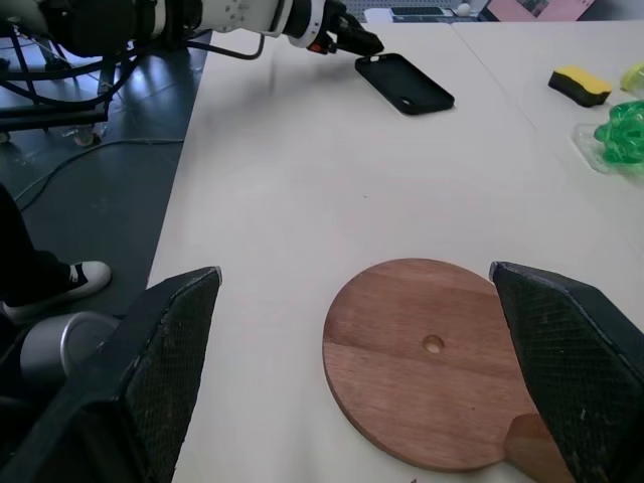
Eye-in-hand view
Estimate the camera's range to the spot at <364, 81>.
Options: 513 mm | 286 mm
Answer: 513 mm
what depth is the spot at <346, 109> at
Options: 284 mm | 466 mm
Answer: 466 mm
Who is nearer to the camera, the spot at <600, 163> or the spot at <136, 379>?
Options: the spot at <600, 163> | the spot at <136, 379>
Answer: the spot at <136, 379>
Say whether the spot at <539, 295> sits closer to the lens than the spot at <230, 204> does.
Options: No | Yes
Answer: Yes
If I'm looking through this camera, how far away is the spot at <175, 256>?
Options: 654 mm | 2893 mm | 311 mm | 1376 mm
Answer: 311 mm
